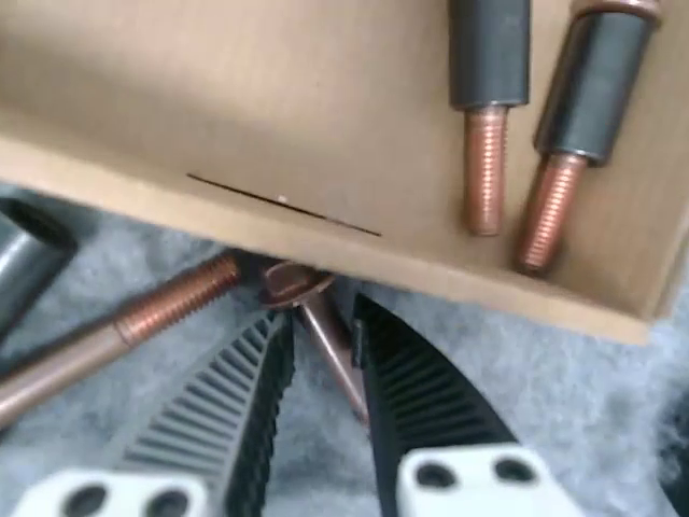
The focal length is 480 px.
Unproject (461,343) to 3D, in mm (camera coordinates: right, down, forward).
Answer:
(34, 22, 141)

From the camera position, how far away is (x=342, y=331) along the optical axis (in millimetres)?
123

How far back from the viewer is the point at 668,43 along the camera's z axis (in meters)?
0.125

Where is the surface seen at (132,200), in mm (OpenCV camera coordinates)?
(-35, -11, 81)

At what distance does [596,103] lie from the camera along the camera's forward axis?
0.414 feet

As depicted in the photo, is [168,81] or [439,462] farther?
[168,81]

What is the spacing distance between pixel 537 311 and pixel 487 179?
4.1 cm

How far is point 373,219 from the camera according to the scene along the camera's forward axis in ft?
0.426

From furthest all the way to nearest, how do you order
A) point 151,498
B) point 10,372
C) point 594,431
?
point 594,431, point 10,372, point 151,498

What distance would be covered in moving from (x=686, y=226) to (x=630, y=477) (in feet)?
0.315

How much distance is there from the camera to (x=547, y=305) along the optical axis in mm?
102

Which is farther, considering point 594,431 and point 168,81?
point 594,431

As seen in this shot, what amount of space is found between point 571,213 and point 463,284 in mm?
61

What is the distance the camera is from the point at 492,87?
11.8 cm

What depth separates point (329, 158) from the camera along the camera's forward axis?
125 millimetres

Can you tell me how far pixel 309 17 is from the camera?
0.390 ft

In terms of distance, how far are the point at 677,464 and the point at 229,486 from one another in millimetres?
154

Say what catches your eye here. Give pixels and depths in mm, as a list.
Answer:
- spare sleeve (23,259): 101 mm
- copper bolt (328,345): 121 mm
